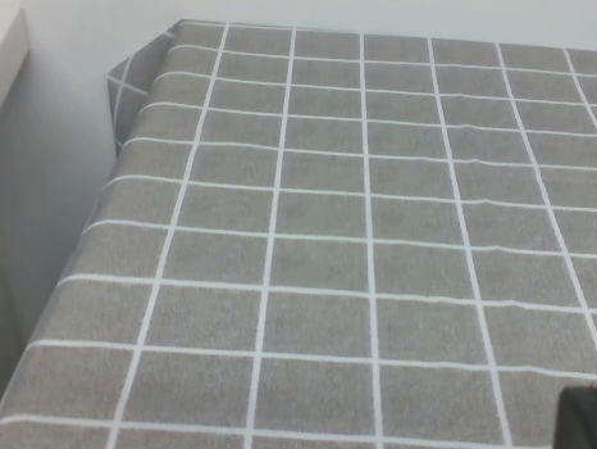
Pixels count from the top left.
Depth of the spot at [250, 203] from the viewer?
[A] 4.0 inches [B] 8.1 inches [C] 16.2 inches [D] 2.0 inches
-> C
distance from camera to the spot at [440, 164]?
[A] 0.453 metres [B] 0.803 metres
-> A
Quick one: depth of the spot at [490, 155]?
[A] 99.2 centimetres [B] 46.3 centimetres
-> B
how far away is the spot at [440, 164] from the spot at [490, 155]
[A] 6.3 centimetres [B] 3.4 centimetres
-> B
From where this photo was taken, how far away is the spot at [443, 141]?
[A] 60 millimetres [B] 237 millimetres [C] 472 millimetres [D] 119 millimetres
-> C
